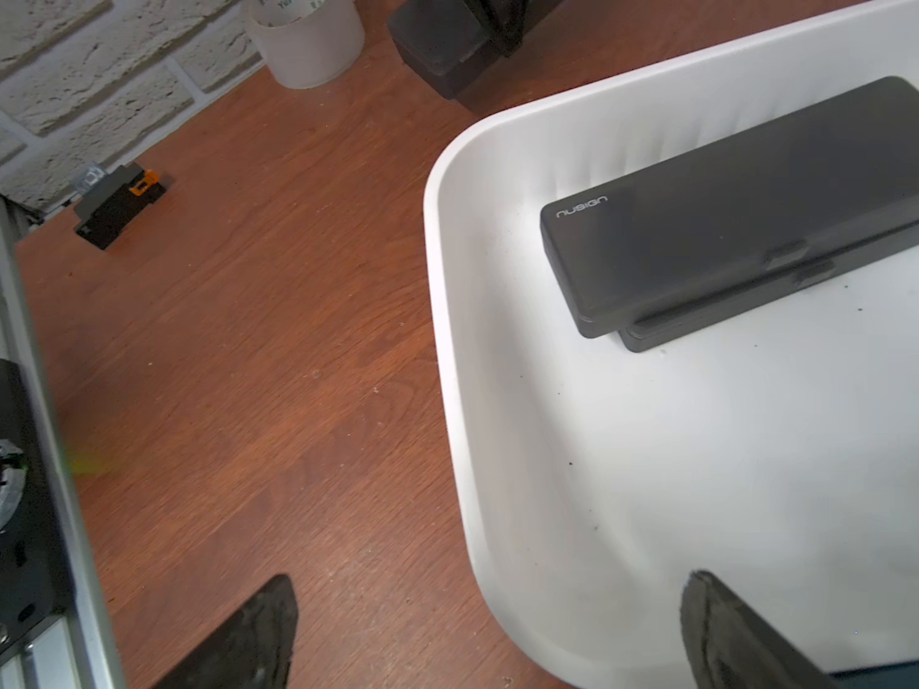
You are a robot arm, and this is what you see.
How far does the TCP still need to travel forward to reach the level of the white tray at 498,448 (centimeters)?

8.4

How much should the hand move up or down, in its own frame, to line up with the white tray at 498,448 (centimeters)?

down 2.4

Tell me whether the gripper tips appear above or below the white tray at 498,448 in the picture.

below

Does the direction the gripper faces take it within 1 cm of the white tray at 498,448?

no

